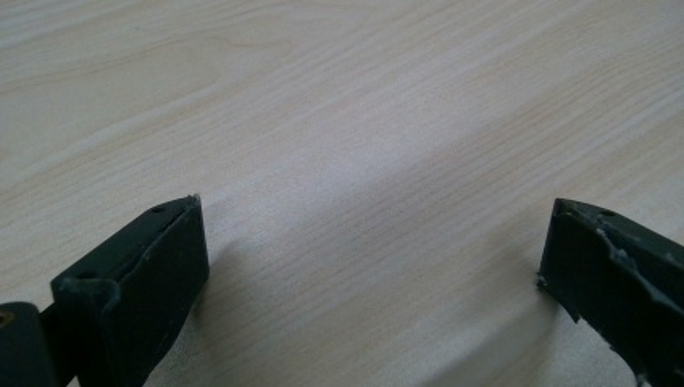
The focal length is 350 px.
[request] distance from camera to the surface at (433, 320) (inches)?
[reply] 4.1 in.
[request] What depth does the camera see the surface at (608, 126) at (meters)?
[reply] 0.129 m.
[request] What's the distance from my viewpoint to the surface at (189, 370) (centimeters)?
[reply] 10.0 cm.
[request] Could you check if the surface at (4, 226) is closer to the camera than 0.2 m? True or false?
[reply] True.
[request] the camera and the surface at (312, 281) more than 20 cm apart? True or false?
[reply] False.
